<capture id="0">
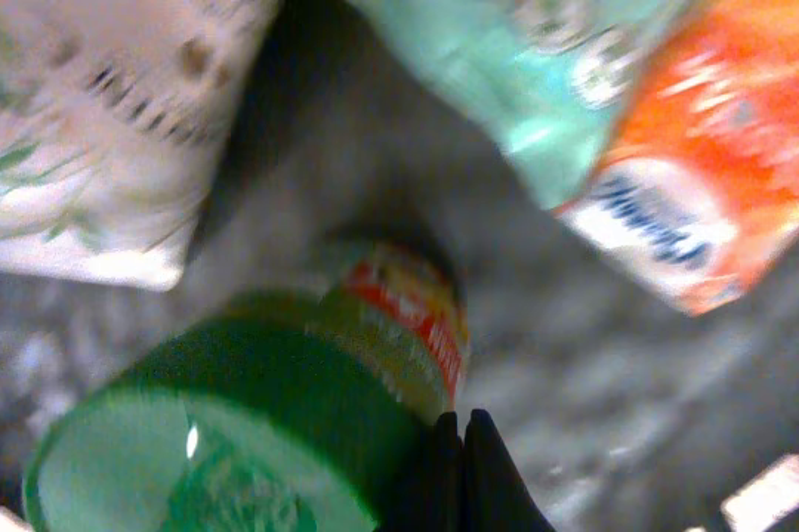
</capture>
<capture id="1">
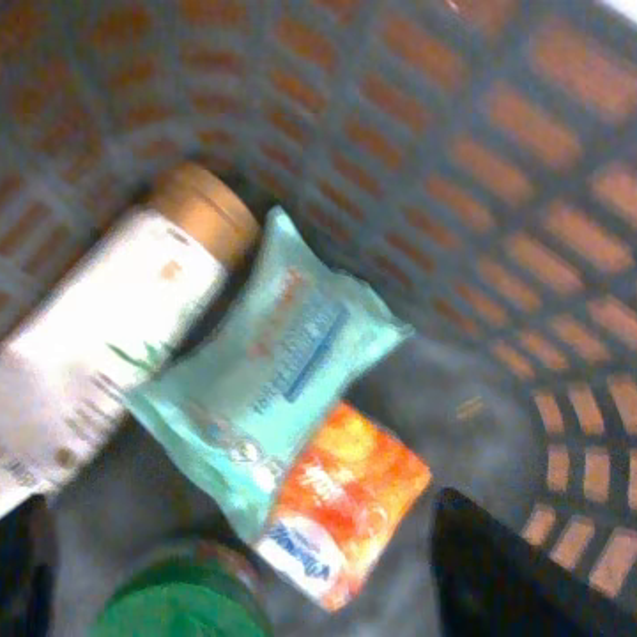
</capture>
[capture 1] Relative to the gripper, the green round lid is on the left.
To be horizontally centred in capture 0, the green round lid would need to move right.
